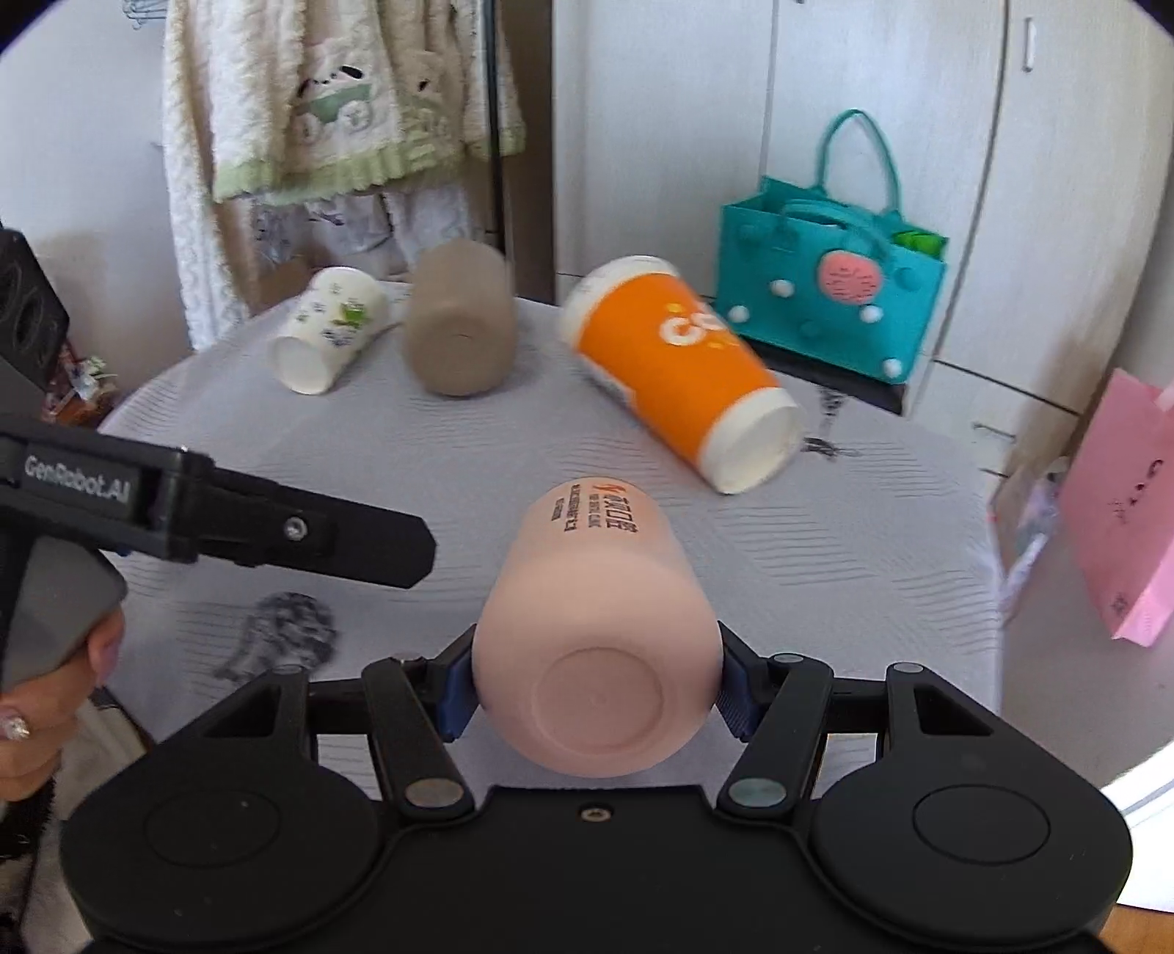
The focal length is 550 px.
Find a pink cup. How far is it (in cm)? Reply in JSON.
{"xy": [596, 643], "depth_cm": 10.2}
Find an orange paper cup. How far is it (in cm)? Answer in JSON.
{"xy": [637, 326], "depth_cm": 27.8}
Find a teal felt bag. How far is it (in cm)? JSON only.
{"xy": [817, 276], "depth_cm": 60.5}
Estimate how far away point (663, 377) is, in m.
0.27
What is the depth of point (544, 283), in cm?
111.6
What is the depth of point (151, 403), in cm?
32.2
